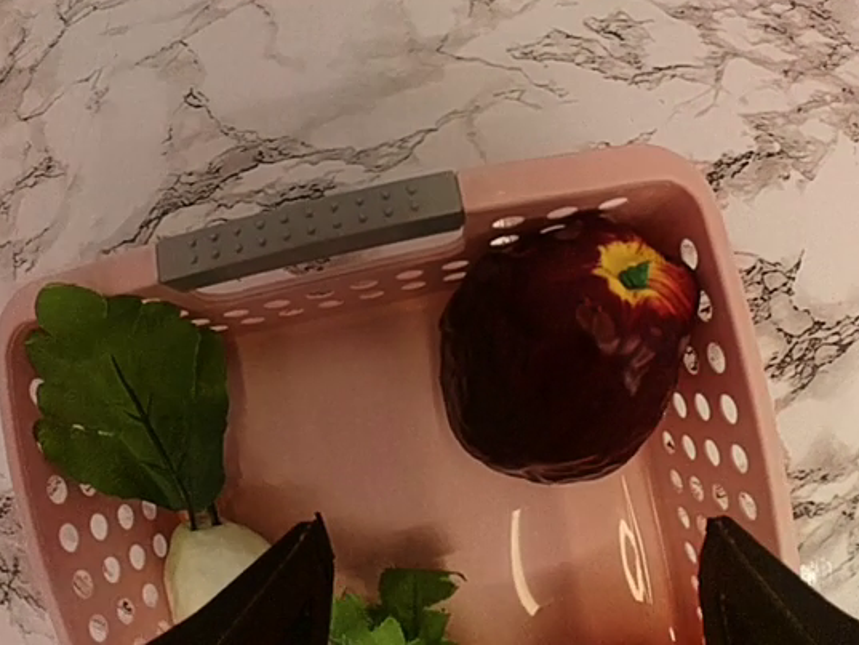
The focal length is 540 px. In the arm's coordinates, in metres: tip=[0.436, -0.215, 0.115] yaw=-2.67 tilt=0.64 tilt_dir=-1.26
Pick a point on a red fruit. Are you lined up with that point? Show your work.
Red fruit: pixel (568, 324)
Where the gripper would land, going straight down: (484, 469)
Error right in the picture ~ 0.016 m
Error up in the picture ~ 0.046 m
Picture right, in the arm's axes = (cos(yaw), sin(yaw)) = (cos(-2.67), sin(-2.67)) = (-0.891, -0.454)
Picture up, in the arm's axes = (-sin(yaw), cos(yaw)) = (0.454, -0.891)
Move = error right * picture right + error up * picture up = 0.016 * (-0.891, -0.454) + 0.046 * (0.454, -0.891) = (0.007, -0.048) m
Goal = tip + move = (0.436, -0.215) + (0.007, -0.048) = (0.443, -0.263) m
Length of the move = sqrt(0.007**2 + (-0.048)**2) = 0.049 m
Lined up (within 0.02 m)? 0.049 >= 0.02, so no
